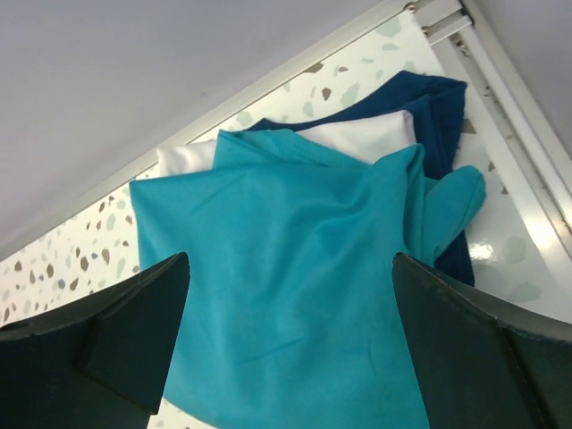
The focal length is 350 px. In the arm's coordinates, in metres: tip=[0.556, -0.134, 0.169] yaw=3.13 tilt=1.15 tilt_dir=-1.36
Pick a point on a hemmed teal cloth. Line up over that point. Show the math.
Hemmed teal cloth: pixel (292, 230)
Where the gripper would land: (338, 272)
Gap right in the picture ~ -0.035 m
Gap up in the picture ~ 0.030 m
Picture right, in the arm's axes = (cos(yaw), sin(yaw)) = (cos(3.13), sin(3.13)) = (-1.000, 0.012)
Picture up, in the arm's axes = (-sin(yaw), cos(yaw)) = (-0.012, -1.000)
Move = gap right * picture right + gap up * picture up = -0.035 * (-1.000, 0.012) + 0.030 * (-0.012, -1.000) = (0.035, -0.030) m
Goal = tip + move = (0.556, -0.134) + (0.035, -0.030) = (0.591, -0.164) m
Length of the move = sqrt(0.035**2 + (-0.030)**2) = 0.046 m
Lined up before moving (within 0.02 m)? 0.046 >= 0.02, so no
